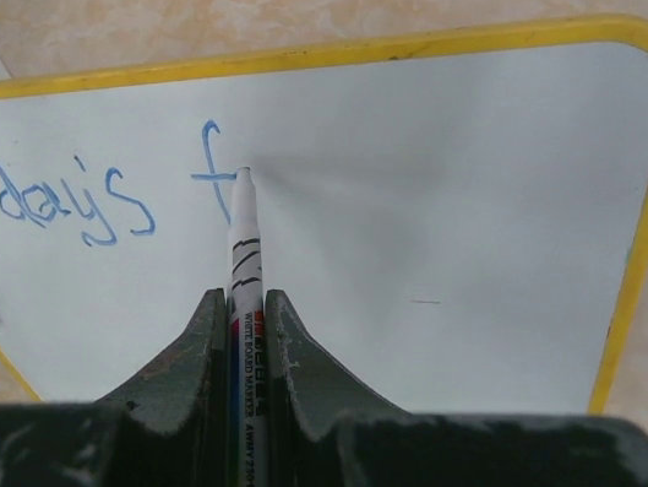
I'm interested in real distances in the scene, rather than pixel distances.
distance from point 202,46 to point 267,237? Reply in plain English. Roughly 28.0 centimeters in a straight line.
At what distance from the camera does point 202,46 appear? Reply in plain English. I'd estimate 42.6 centimeters.
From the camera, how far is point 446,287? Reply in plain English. 21.0 centimeters or so.
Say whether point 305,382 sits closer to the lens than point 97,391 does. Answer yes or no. Yes.
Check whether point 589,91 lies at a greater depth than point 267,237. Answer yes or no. No.
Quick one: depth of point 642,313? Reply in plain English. Approximately 33.4 centimeters.
